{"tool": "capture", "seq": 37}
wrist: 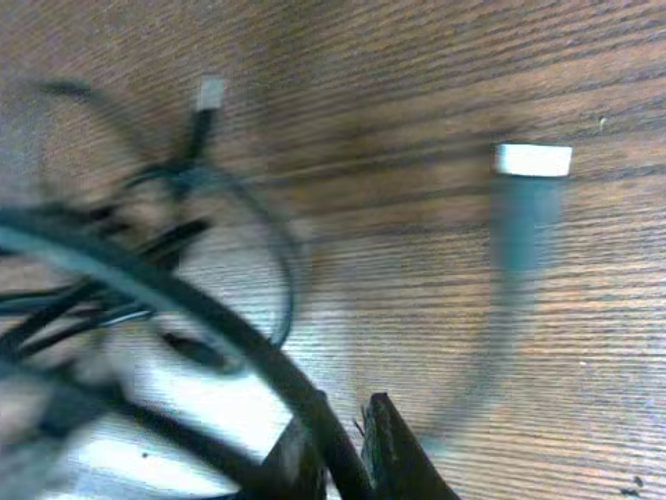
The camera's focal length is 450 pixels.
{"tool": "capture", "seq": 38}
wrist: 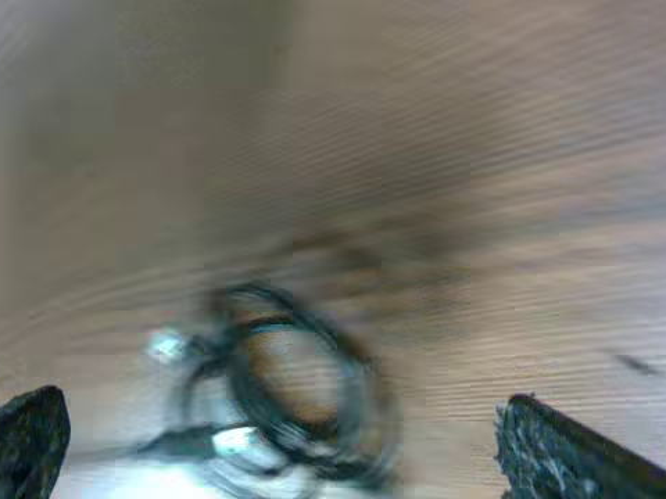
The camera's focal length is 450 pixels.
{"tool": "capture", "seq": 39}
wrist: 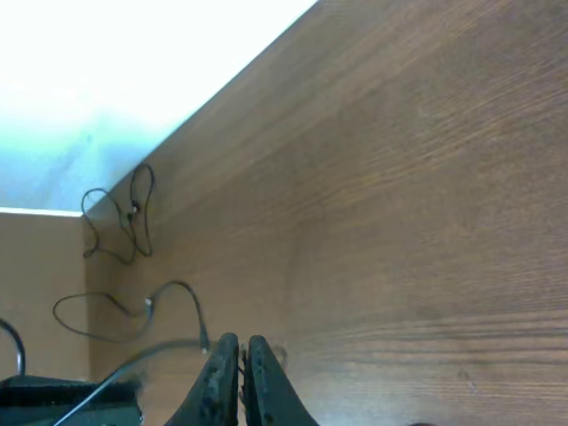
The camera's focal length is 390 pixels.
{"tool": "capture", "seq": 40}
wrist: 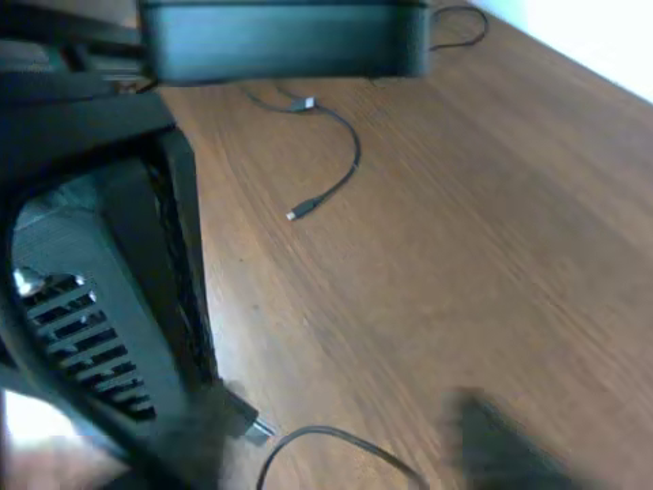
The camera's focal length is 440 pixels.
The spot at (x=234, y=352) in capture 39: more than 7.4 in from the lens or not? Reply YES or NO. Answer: NO
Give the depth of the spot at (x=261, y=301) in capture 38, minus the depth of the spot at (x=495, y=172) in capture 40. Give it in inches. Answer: -10.7 in
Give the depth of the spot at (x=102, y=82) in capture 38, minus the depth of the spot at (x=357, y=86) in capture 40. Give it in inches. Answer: -15.5 in
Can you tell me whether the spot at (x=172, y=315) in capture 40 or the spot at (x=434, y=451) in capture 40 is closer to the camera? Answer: the spot at (x=172, y=315) in capture 40
